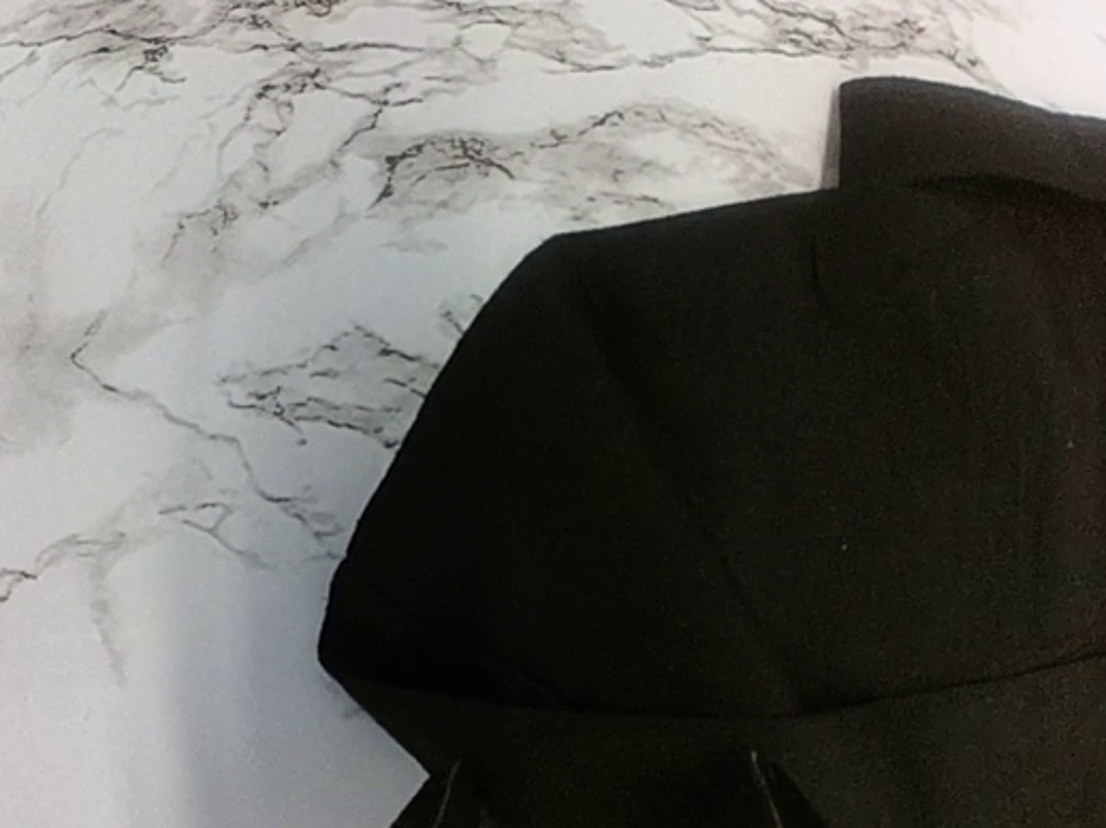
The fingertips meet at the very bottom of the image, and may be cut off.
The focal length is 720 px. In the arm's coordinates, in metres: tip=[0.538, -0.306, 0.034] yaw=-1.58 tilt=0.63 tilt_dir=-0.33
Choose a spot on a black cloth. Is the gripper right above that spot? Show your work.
Black cloth: at (803, 570)
Spot straight below the gripper: (592, 778)
Gap right in the image ≈ 0.039 m
Gap up in the image ≈ 0.031 m
Image right, in the arm's axes = (cos(yaw), sin(yaw)) = (cos(-1.58), sin(-1.58)) = (-0.009, -1.000)
Image up, in the arm's axes = (-sin(yaw), cos(yaw)) = (1.000, -0.009)
Move = gap right * image right + gap up * image up = 0.039 * (-0.009, -1.000) + 0.031 * (1.000, -0.009) = (0.031, -0.039) m
New position = tip + move = (0.538, -0.306) + (0.031, -0.039) = (0.569, -0.345) m
Length of the move = sqrt(0.031^2 + (-0.039)^2) = 0.050 m
Lined up (within 0.02 m)? 0.050 >= 0.02, so no
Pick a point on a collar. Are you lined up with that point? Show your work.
Collar: at (912, 129)
Spot straight below the gripper: (592, 778)
Gap right in the image ≈ 0.073 m
Gap up in the image ≈ 0.122 m
Image right, in the arm's axes = (cos(yaw), sin(yaw)) = (cos(-1.58), sin(-1.58)) = (-0.009, -1.000)
Image up, in the arm's axes = (-sin(yaw), cos(yaw)) = (1.000, -0.009)
Move = gap right * image right + gap up * image up = 0.073 * (-0.009, -1.000) + 0.122 * (1.000, -0.009) = (0.121, -0.074) m
New position = tip + move = (0.538, -0.306) + (0.121, -0.074) = (0.659, -0.380) m
Length of the move = sqrt(0.121^2 + (-0.074)^2) = 0.142 m
Lined up (within 0.02 m)? 0.142 >= 0.02, so no
